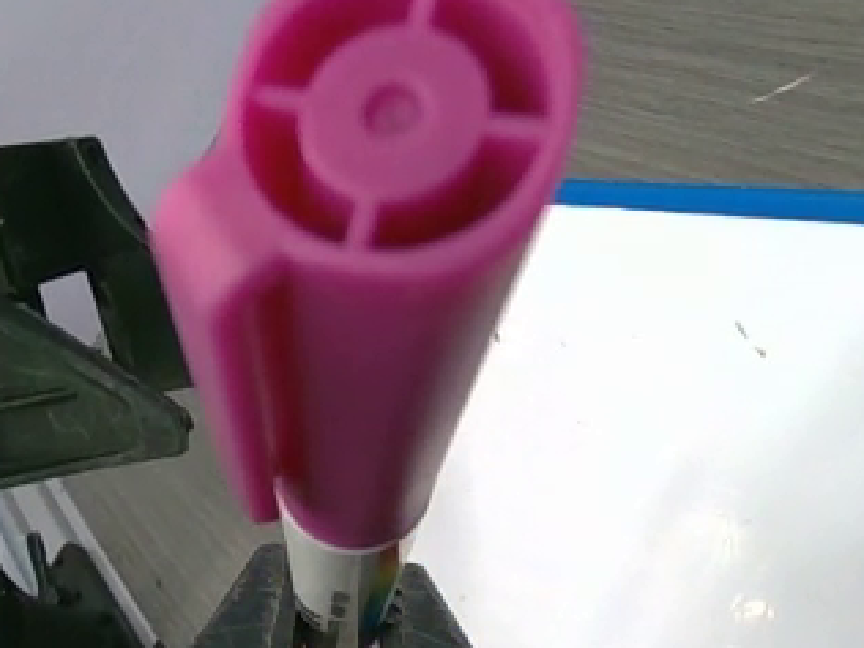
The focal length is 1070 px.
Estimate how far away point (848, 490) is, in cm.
22.4
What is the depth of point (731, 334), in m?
0.238
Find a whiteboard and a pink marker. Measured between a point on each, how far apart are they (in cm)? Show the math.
Whiteboard: pixel (799, 490), depth ≈ 23.4 cm
Pink marker: pixel (343, 244), depth ≈ 5.2 cm
Gap across the image ≈ 9.9 cm
Depth gap = 23.4 - 5.2 = 18.2 cm
Distance = sqrt(gap across the image^2 + depth gap^2) = sqrt(9.9^2 + 18.2^2) = 20.7 cm
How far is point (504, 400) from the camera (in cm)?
30.7
